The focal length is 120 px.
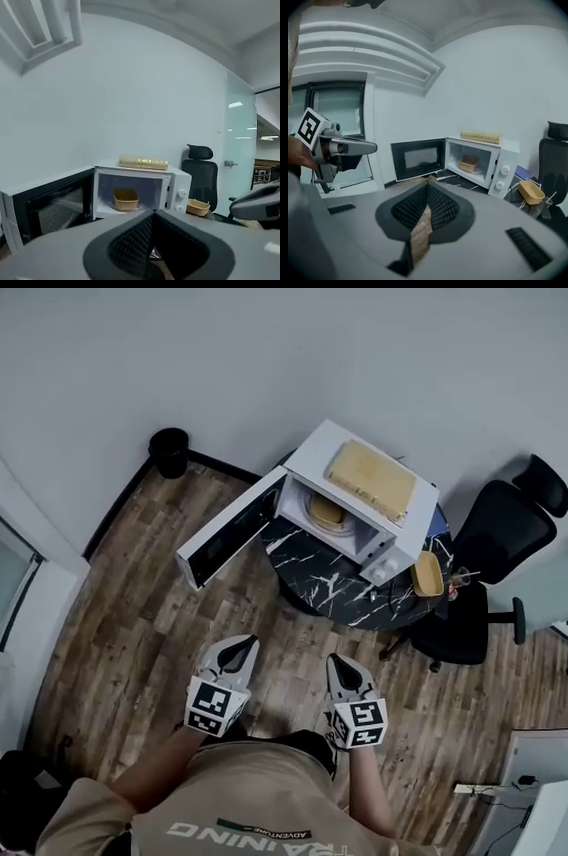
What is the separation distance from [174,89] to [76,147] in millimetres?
1133

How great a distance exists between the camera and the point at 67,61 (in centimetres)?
102.0

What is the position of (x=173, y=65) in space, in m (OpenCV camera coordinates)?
(0.361, -0.871, 1.308)

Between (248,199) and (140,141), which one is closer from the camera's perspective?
(248,199)

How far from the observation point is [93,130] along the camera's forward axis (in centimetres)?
105.7

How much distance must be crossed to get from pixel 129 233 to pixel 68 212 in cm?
38.4

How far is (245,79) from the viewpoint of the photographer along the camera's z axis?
1.765 metres

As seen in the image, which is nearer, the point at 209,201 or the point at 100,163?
the point at 100,163

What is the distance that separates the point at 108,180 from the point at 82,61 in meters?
1.097

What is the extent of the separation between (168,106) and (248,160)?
1.641 metres

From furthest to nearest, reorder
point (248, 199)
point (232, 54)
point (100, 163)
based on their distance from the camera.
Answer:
point (232, 54) → point (100, 163) → point (248, 199)

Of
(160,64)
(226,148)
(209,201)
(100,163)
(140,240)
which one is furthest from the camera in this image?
(226,148)

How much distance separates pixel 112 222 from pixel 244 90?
8.504 feet

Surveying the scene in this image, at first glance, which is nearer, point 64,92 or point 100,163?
point 100,163

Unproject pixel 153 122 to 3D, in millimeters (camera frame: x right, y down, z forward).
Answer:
(126, -171, 1205)

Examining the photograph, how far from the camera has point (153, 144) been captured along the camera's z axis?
119.5 centimetres

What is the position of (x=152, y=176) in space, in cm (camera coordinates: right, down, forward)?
(5.1, 15.6, 51.7)

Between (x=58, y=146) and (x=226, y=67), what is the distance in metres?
2.516

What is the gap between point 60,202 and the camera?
0.965 feet

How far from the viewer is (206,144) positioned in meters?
1.380

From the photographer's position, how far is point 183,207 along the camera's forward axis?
491mm

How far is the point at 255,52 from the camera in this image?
1647 mm

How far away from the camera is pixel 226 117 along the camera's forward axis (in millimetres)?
1500
